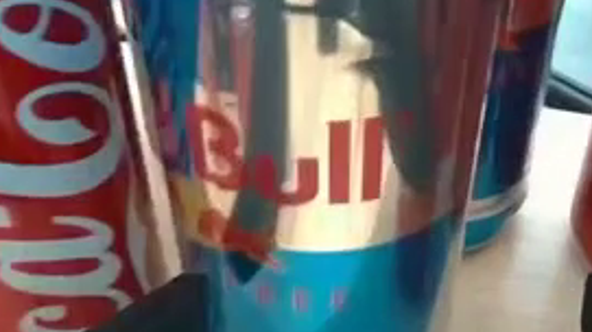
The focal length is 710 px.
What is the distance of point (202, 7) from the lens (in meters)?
0.089

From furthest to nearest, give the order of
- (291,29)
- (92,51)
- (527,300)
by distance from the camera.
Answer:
(527,300)
(92,51)
(291,29)

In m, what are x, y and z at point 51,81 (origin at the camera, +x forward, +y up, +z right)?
(0.109, 0.013, -0.036)

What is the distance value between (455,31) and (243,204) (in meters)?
0.039

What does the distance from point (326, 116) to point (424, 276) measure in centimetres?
3.8

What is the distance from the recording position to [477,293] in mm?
184

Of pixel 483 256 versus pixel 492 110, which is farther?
pixel 483 256

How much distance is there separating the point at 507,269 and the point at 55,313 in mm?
119

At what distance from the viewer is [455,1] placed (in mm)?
89

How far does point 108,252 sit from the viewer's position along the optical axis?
12.8cm

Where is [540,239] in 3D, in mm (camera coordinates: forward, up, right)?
(200, -21, 70)

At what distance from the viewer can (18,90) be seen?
10.5 cm

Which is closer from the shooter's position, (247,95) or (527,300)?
(247,95)

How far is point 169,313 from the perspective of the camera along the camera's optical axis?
90 millimetres

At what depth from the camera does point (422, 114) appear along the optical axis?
0.097m

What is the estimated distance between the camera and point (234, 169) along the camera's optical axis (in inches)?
3.99

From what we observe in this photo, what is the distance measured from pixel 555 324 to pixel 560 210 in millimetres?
46

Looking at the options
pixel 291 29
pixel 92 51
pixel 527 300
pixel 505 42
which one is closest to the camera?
pixel 291 29

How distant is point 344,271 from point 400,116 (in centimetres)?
2.8

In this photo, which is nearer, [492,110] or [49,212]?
[49,212]

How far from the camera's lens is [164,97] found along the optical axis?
10.3cm

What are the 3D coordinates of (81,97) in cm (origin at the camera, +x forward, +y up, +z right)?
(11.5, 1.1, -3.4)
